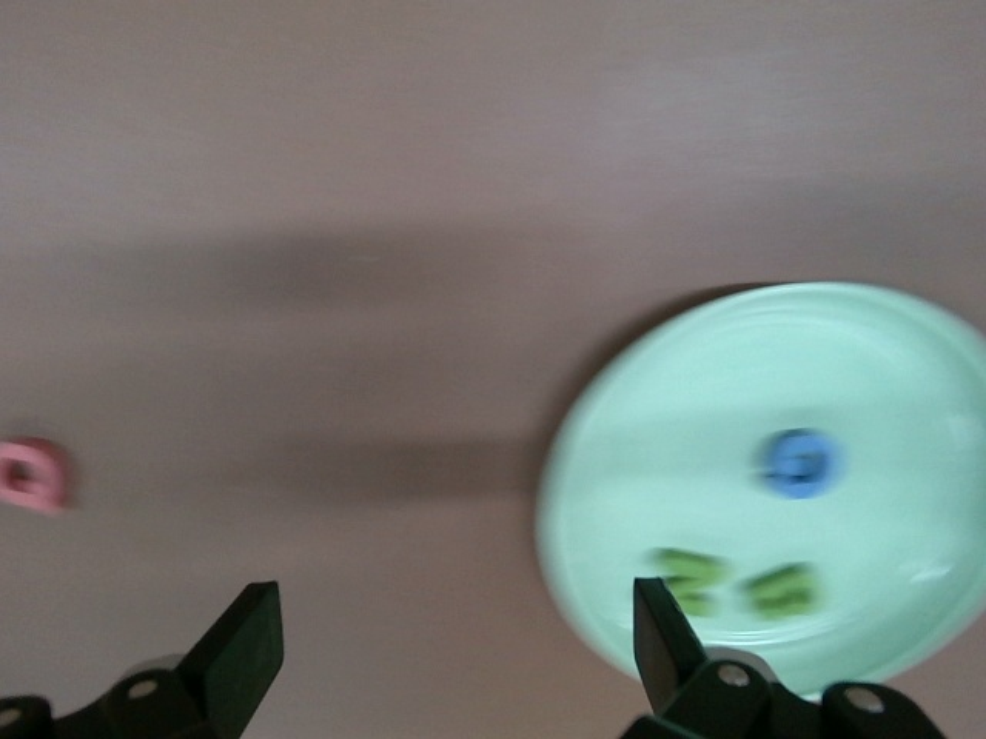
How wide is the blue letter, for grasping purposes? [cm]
3.2 centimetres

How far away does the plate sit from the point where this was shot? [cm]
26.7 centimetres

